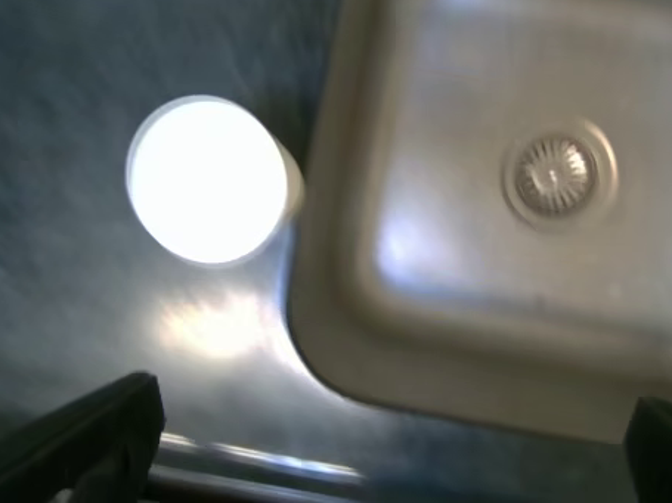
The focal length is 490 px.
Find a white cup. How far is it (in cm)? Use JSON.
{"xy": [207, 179], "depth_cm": 21.9}
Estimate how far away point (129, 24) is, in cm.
29.3
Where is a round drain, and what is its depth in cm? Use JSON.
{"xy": [561, 174], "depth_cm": 30.7}
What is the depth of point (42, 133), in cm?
30.2
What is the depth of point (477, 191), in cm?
30.8
